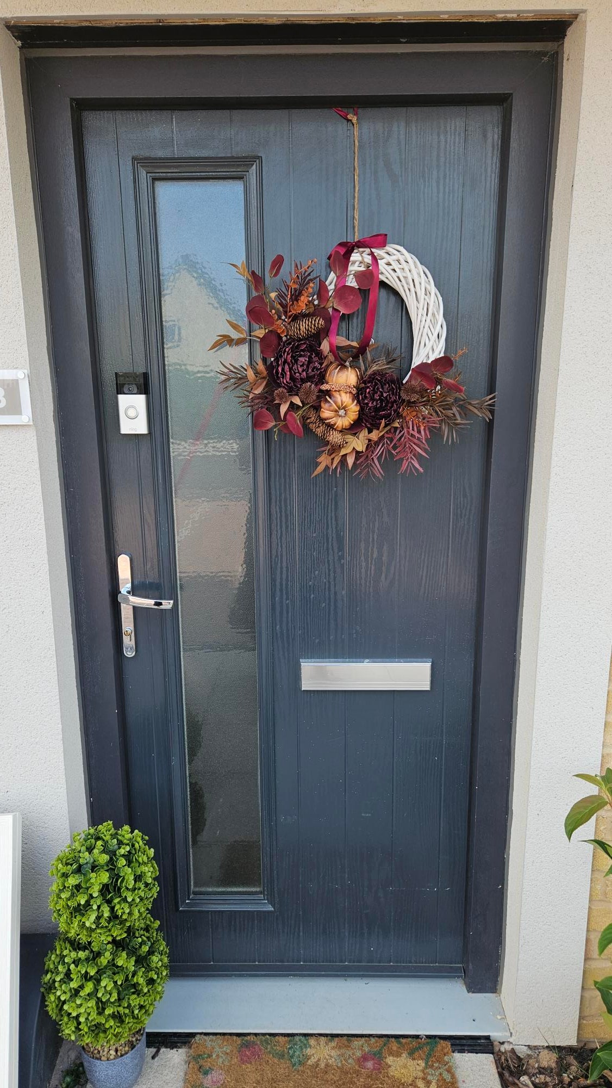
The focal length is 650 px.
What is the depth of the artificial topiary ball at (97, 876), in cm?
157.6
